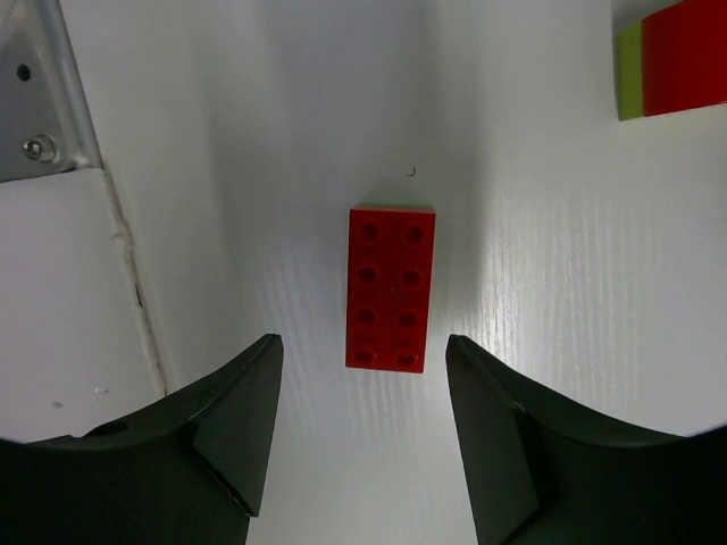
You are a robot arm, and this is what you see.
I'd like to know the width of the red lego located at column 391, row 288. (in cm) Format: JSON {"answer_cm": 3.0}
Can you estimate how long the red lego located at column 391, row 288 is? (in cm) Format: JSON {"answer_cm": 6.4}
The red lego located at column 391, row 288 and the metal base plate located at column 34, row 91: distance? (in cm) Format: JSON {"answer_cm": 16.8}
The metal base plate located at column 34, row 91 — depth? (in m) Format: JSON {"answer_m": 0.182}
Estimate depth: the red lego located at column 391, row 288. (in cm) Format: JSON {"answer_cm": 16.9}
